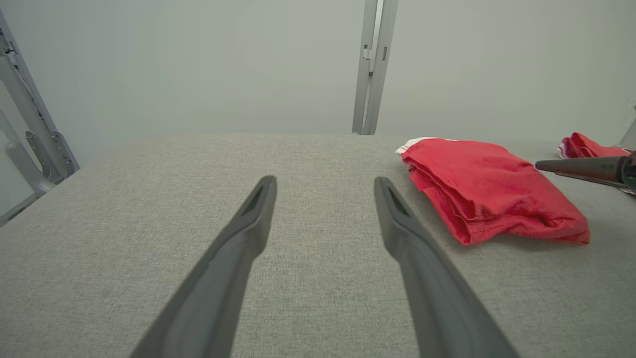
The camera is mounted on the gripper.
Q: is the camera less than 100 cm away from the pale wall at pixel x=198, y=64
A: Yes.
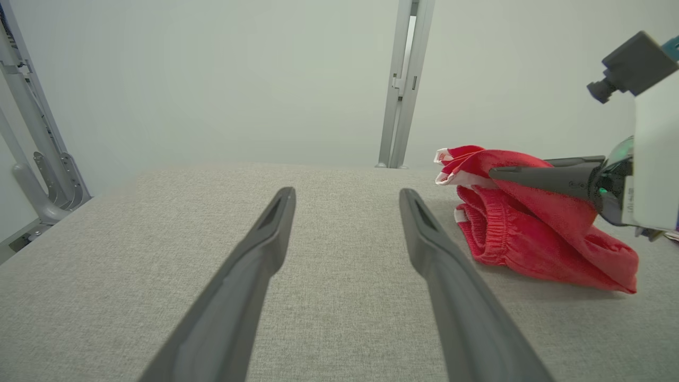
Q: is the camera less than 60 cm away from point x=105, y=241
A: Yes.
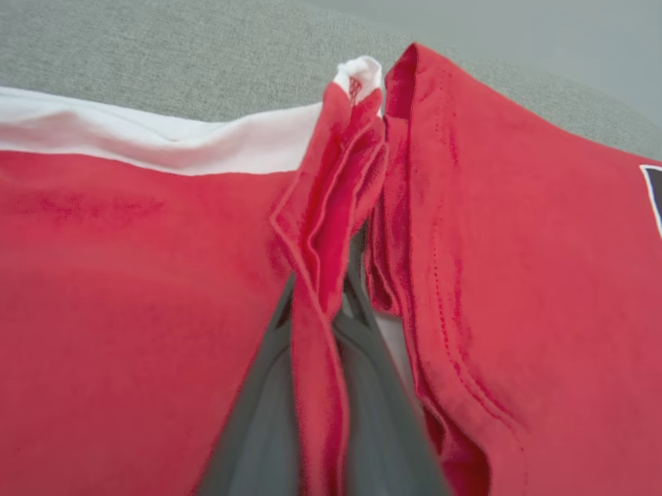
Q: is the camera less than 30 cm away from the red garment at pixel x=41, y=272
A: Yes.
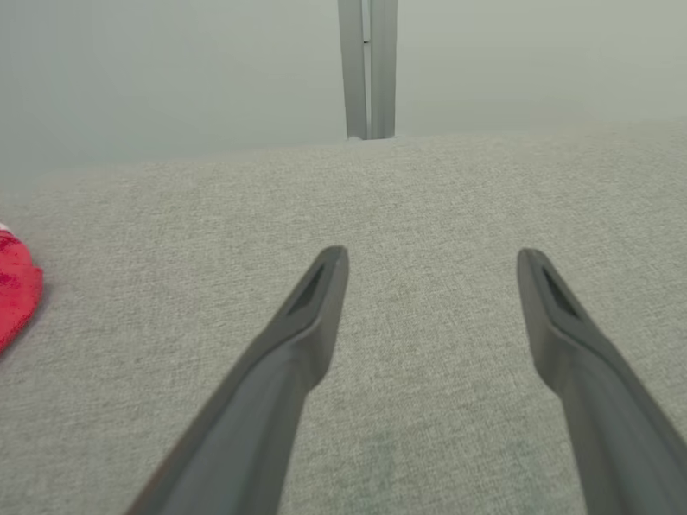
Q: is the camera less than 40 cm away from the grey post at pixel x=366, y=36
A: No.
